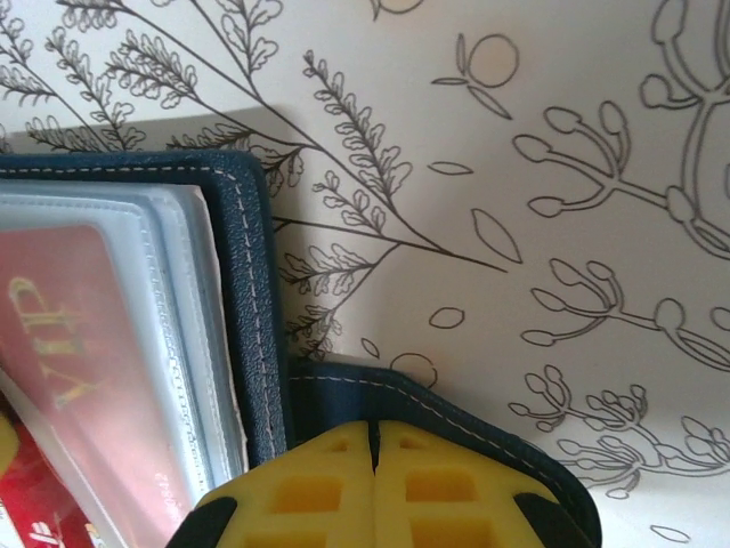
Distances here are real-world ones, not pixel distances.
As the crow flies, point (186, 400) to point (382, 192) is 51 millimetres.
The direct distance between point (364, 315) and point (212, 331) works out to 27 millimetres.
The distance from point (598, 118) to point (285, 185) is 49 millimetres.
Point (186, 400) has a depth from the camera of 80 millimetres.
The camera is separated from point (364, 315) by 84 millimetres.
